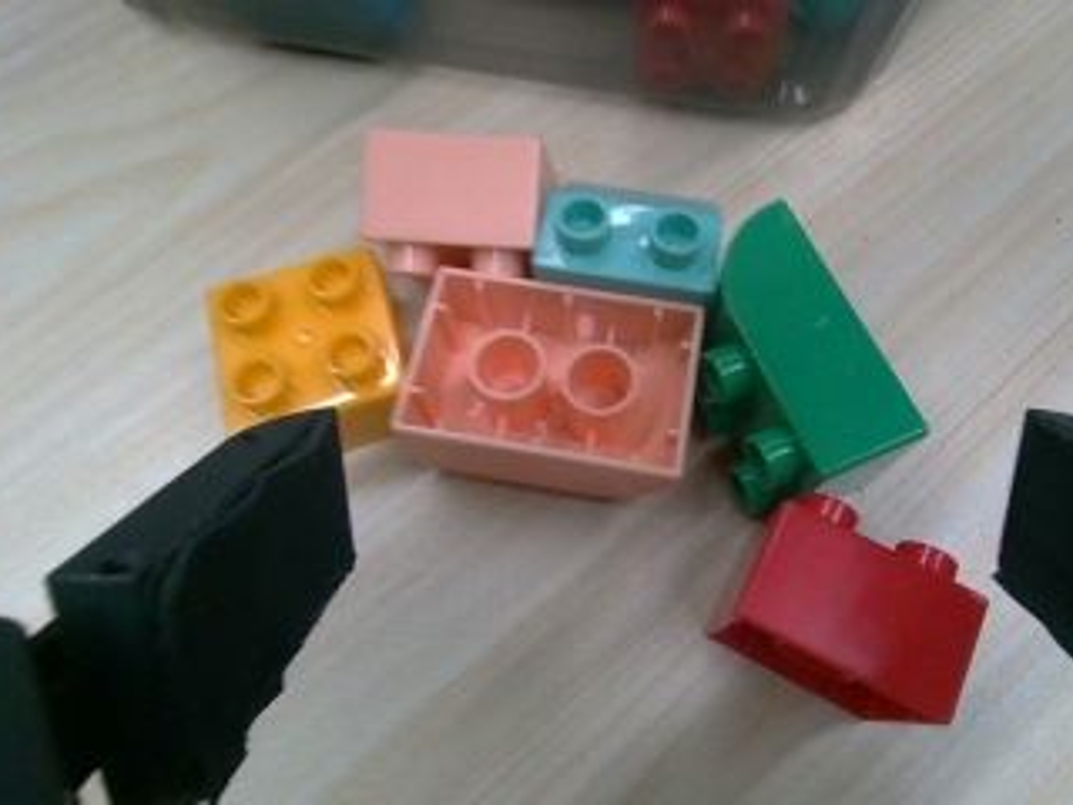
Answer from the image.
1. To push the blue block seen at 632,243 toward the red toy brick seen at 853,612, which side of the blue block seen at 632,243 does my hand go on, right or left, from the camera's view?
left
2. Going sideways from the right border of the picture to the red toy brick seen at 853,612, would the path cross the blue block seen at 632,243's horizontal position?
no
